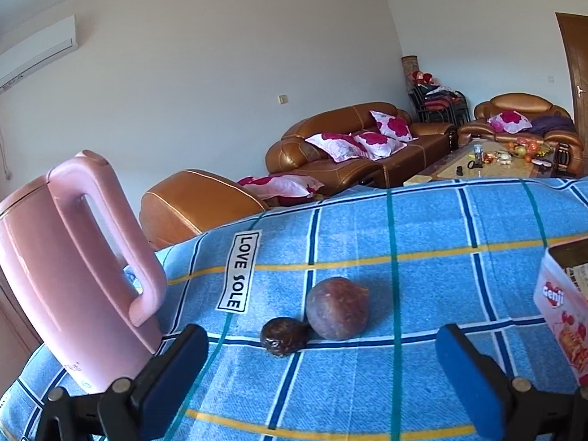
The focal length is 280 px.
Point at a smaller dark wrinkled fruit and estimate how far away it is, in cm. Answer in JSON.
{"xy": [282, 336], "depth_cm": 20.0}
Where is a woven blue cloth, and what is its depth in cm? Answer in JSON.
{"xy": [374, 381], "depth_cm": 16.8}
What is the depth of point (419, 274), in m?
0.232
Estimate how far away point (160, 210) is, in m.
1.029
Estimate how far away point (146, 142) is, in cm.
166.0
